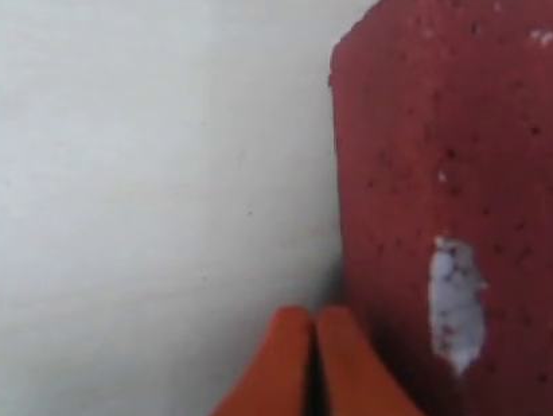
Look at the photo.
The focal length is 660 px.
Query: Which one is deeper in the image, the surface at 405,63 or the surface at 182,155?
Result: the surface at 182,155
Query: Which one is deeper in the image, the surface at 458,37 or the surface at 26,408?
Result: the surface at 26,408
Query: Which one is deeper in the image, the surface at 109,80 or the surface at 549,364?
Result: the surface at 109,80
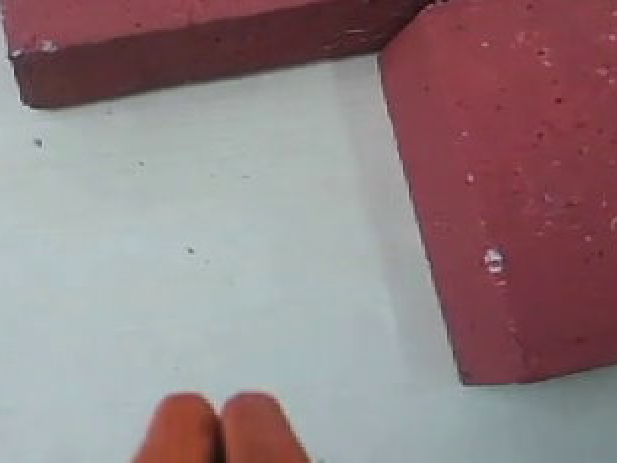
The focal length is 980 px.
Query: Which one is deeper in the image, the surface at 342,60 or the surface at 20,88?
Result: the surface at 342,60
